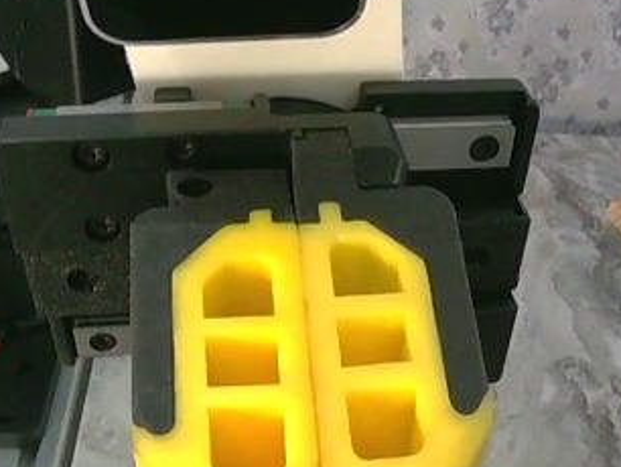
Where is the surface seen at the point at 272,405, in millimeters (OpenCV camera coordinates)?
(-5, 23, 106)

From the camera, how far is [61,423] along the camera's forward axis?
392 millimetres

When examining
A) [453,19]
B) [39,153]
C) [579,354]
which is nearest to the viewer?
[39,153]

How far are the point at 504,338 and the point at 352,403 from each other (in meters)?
0.07

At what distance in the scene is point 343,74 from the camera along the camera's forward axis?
6.29 inches

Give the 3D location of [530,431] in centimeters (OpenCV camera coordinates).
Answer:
(11.7, 10.5, 41.3)

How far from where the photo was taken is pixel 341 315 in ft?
0.38

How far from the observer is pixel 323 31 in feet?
0.44

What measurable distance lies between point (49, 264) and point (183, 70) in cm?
4.6

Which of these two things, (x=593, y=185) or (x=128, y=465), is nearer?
(x=128, y=465)

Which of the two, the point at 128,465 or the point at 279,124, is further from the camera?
the point at 128,465

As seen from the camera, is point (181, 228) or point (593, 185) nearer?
point (181, 228)

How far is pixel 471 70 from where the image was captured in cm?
73.2

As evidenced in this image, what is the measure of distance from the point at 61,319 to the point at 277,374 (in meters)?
0.07

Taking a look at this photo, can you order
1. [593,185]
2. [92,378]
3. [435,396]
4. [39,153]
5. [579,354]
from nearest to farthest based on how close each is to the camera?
[435,396] → [39,153] → [92,378] → [579,354] → [593,185]

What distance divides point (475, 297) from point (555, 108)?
0.64 meters

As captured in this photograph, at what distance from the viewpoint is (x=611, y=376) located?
45.3 centimetres

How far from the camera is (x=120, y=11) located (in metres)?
0.13

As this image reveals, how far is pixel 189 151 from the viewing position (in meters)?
0.14

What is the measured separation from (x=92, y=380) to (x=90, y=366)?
0.58 inches

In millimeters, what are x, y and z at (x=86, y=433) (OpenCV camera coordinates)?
(-111, 99, 388)

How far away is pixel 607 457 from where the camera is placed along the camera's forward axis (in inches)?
15.77
